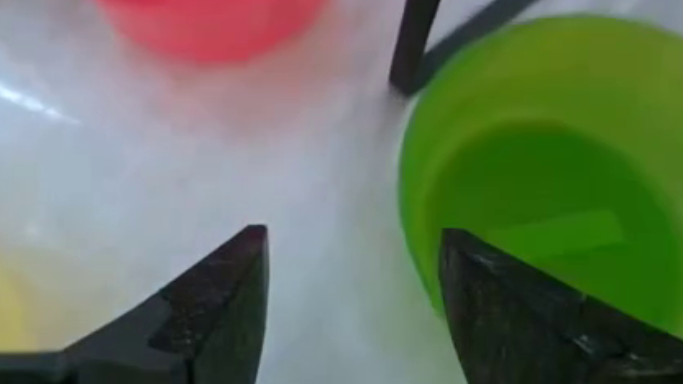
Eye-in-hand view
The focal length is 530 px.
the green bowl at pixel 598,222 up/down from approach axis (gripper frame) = down by 2.8 cm
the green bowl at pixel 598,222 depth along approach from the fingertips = 6.4 cm
